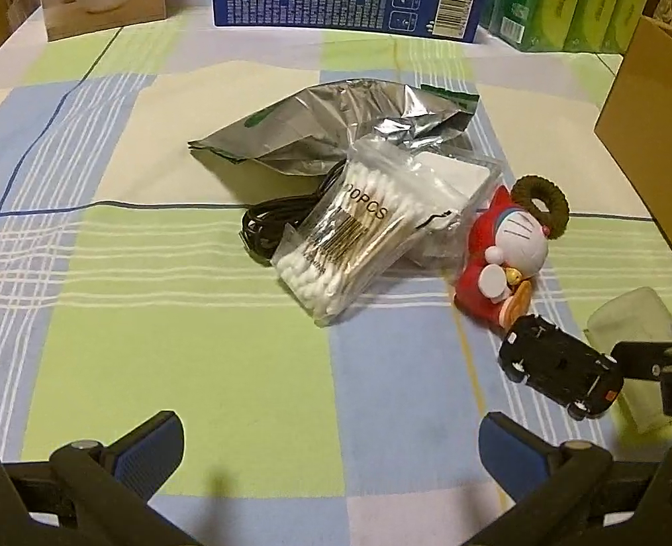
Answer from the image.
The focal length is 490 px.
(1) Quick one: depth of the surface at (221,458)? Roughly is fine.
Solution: about 20 centimeters
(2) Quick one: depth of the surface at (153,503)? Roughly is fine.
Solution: about 18 centimeters
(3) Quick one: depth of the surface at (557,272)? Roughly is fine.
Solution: about 29 centimeters
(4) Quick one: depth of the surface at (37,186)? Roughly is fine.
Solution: about 29 centimeters
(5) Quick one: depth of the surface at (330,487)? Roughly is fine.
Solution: about 19 centimeters
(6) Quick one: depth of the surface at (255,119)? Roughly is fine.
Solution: about 30 centimeters
